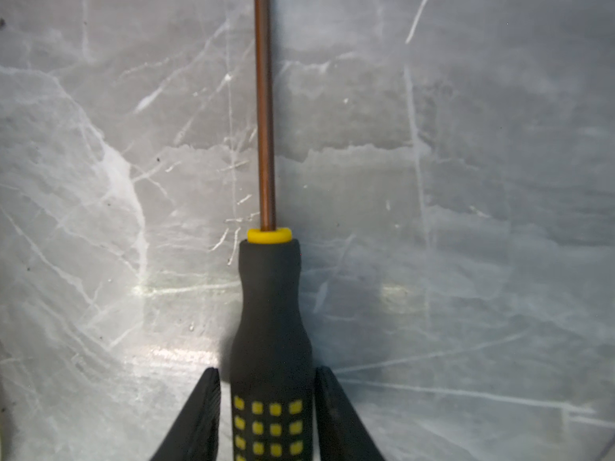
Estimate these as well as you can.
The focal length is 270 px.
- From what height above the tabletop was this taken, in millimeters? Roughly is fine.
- 89 millimetres.
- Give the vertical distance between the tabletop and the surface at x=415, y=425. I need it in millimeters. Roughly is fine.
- 0 millimetres.
